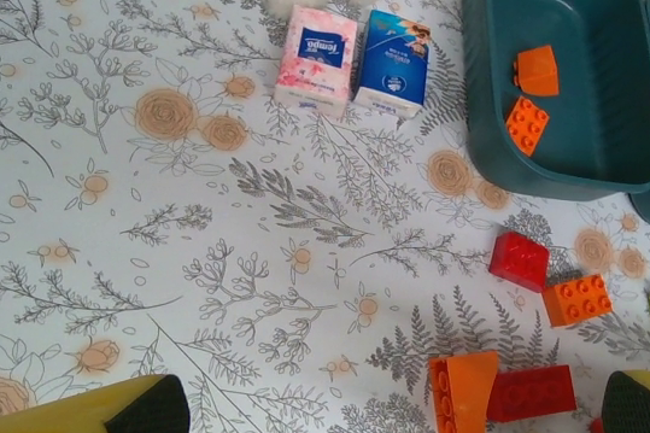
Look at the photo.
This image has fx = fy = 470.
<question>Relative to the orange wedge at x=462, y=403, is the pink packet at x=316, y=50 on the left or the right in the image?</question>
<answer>left</answer>
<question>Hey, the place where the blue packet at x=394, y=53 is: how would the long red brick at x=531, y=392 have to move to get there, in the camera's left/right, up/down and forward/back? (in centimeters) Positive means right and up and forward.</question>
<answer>-9.4, +24.9, +4.1</answer>
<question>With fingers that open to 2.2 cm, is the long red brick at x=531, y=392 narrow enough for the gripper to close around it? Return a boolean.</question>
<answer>False</answer>
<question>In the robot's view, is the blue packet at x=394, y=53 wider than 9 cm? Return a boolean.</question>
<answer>False</answer>
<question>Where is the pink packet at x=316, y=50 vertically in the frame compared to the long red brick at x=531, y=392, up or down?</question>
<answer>up</answer>
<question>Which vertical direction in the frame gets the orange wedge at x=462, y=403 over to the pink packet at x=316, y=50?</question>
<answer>up</answer>
